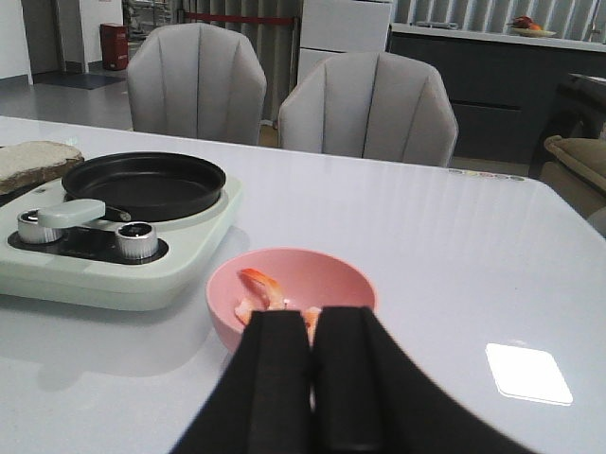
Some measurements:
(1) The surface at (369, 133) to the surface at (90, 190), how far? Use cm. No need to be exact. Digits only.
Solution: 95
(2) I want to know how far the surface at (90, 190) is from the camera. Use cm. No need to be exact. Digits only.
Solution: 51
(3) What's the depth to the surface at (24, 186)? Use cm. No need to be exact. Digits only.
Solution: 49
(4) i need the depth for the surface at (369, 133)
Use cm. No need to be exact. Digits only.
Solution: 133
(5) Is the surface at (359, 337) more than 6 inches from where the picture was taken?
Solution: No.
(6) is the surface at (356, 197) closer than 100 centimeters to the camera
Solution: Yes.
